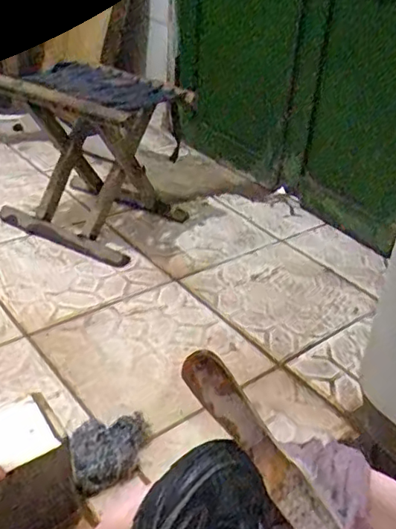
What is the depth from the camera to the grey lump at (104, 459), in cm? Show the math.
Edges: (91, 419), (91, 497)
True span across the view ≈ 8.7 cm
Span in the image = 497 - 419 = 78 px
Focal length ≈ 550 px
Depth = focal length × true span / span in the image = 550 × 8.7 / 78 = 61.3 cm
